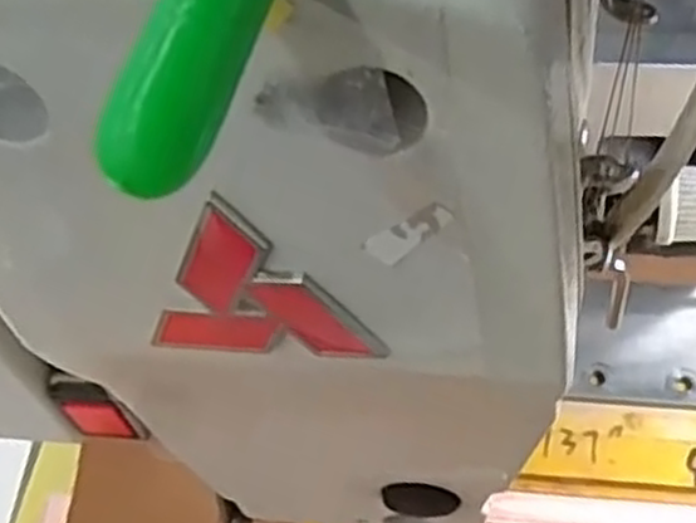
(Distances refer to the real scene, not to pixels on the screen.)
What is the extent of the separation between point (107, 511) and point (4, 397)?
0.155 meters

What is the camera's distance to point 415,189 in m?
0.124

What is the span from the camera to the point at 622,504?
316 mm

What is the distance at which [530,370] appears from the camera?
147 millimetres

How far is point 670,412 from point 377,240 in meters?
0.227

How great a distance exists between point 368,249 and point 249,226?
0.056ft

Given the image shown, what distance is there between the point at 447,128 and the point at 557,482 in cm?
23.1

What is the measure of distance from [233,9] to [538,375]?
0.082 meters

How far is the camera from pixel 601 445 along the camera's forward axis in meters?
0.323

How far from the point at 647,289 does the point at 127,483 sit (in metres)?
0.204

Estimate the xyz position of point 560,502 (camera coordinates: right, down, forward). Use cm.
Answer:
(7.2, 8.1, 31.8)

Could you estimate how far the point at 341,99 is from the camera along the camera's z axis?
0.114 m

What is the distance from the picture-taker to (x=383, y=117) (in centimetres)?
11.4

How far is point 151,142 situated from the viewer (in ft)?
0.256

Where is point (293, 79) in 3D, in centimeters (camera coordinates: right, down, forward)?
(-0.6, -2.1, 11.3)

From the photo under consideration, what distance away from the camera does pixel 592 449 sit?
0.323 metres

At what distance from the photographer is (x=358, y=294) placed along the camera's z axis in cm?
14.2

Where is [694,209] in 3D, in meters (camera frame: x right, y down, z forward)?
(0.080, -0.012, 0.214)
